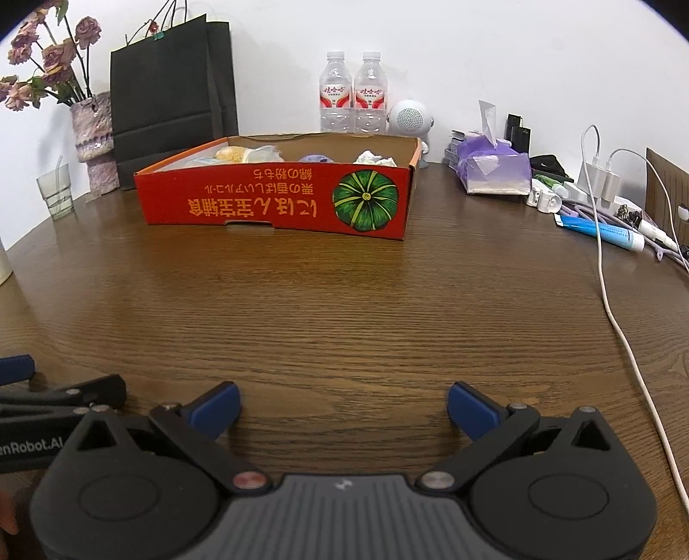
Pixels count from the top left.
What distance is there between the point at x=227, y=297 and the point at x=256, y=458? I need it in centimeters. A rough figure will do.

13cm.

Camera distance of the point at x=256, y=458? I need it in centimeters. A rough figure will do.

13cm.

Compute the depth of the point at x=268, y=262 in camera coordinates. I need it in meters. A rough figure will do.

0.26m.

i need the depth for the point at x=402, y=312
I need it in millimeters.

210mm.

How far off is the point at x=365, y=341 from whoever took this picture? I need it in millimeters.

189mm.

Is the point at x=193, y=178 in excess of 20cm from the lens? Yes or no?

Yes.

